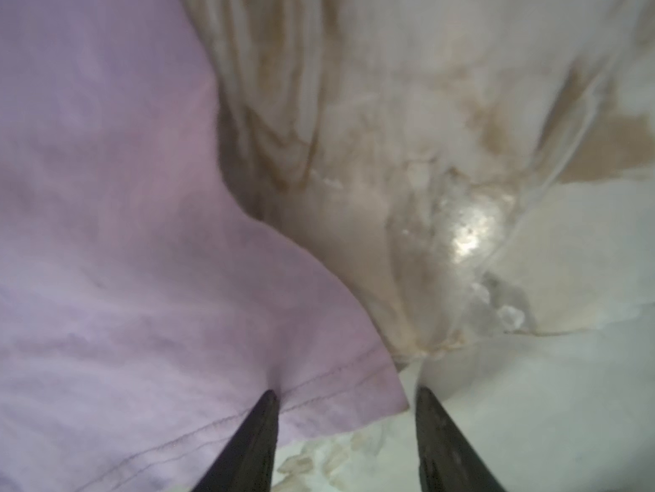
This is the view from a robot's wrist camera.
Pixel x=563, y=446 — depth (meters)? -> 0.091 m.
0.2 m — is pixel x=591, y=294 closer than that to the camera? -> Yes.
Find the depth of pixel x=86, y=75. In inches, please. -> 2.9 in.
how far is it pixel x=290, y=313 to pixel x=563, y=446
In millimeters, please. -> 102 mm.
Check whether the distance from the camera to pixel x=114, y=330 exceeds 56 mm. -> Yes.
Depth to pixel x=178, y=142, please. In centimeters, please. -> 7.6 cm.
